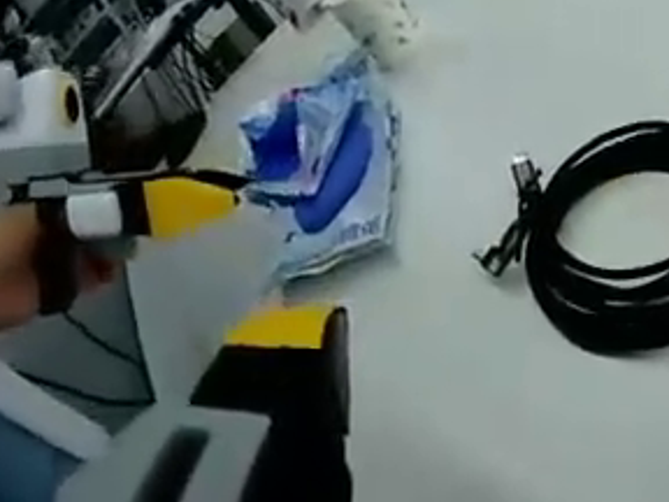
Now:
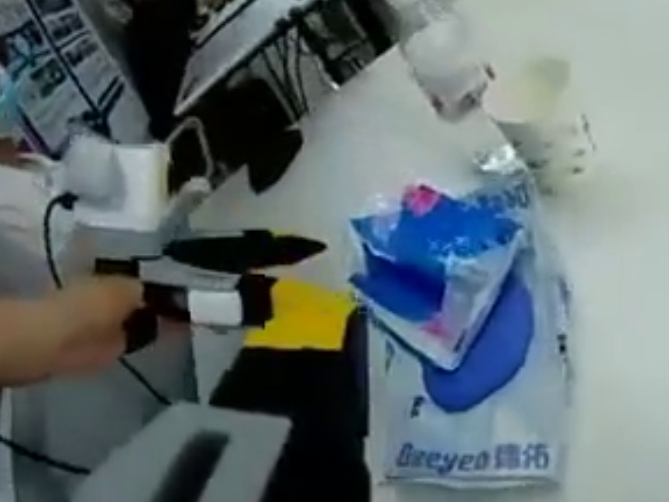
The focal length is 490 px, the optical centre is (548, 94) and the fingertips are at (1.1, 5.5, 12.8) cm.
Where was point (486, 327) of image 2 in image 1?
[336, 158]
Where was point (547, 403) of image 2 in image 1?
[378, 190]
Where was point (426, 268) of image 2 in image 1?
[289, 128]
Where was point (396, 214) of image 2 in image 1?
[273, 114]
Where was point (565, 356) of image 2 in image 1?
[393, 157]
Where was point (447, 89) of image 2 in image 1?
[298, 1]
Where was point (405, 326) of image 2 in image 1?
[281, 185]
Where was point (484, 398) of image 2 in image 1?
[337, 212]
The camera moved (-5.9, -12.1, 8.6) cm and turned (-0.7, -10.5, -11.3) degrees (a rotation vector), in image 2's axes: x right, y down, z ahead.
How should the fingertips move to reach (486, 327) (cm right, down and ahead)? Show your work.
Match in image 1: (336, 158)
Lens distortion: too large to triangulate
Depth ~ 26.5 cm
Right of the camera ~ -3.7 cm
Down from the camera ~ 13.8 cm
From the fingertips = (right, down, depth) - fingertips = (-3.7, 13.8, 26.5) - (1.1, 5.5, 12.8) = (-4.8, 8.3, 13.7) cm
Between the fingers? no
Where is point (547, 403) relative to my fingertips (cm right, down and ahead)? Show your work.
Match in image 1: (378, 190)
Lens distortion: too large to triangulate
Depth ~ 21.9 cm
Right of the camera ~ -0.1 cm
Down from the camera ~ 16.1 cm
From the fingertips = (right, down, depth) - fingertips = (-0.1, 16.1, 21.9) - (1.1, 5.5, 12.8) = (-1.2, 10.6, 9.1) cm
Between the fingers? no
